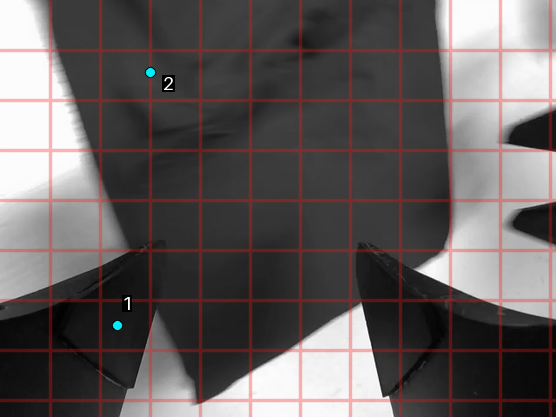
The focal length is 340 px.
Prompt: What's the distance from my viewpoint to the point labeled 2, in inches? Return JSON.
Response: {"value_in": 6.8}

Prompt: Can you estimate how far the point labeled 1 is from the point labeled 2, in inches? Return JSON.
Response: {"value_in": 5.0}

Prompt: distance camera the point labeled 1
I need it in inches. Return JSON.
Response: {"value_in": 4.1}

